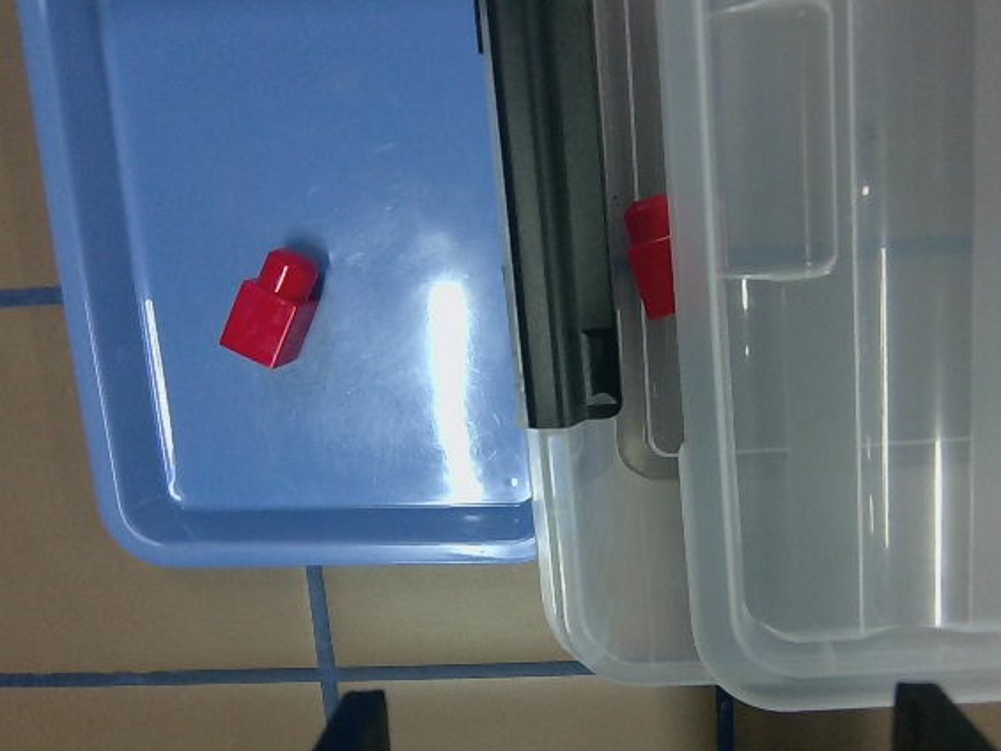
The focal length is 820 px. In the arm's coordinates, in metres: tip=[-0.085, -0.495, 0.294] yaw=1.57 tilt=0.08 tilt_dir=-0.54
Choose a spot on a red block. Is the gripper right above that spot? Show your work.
Red block: at (273, 309)
Where the gripper would land: (620, 415)
Error right in the picture ≈ -0.176 m
Error up in the picture ≈ 0.062 m
Picture right, in the arm's axes = (cos(yaw), sin(yaw)) = (cos(1.57), sin(1.57)) = (0.001, 1.000)
Picture up, in the arm's axes = (-sin(yaw), cos(yaw)) = (-1.000, 0.001)
Move = error right × picture right + error up × picture up = -0.176 × (0.001, 1.000) + 0.062 × (-1.000, 0.001) = (-0.062, -0.176) m
Target = tip + move = (-0.085, -0.495) + (-0.062, -0.176) = (-0.147, -0.671) m
Length of the move = √((-0.062)² + (-0.176)²) = 0.187 m
Lined up (within 0.02 m)? 0.187 ≥ 0.02, so no
